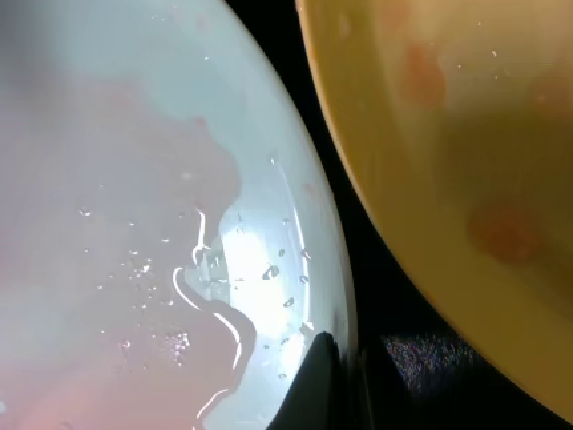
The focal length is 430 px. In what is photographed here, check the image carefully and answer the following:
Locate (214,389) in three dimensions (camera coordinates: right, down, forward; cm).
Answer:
(-1.9, 4.7, 11.9)

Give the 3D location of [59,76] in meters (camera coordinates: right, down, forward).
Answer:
(-0.058, -0.036, 0.117)

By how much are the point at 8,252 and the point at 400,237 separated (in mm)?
116

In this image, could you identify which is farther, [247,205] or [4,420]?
[4,420]

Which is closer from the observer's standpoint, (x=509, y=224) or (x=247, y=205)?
(x=509, y=224)

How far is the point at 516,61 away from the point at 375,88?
0.028 meters

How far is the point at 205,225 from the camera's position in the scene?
11.2 centimetres

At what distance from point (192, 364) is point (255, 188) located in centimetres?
5.2

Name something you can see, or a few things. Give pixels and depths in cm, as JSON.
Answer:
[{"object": "pale plate", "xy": [89, 211], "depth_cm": 12.4}, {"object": "yellow plate", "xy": [553, 144], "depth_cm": 7.9}]

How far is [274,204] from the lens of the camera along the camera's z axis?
10.2 centimetres

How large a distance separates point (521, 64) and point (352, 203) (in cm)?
4.5

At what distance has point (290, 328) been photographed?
0.106 meters

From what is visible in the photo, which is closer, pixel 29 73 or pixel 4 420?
pixel 29 73

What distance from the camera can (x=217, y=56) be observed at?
0.100 meters

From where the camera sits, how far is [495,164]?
83 millimetres

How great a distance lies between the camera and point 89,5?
10.8 cm

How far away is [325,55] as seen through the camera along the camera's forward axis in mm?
81

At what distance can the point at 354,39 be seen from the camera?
8.2 centimetres
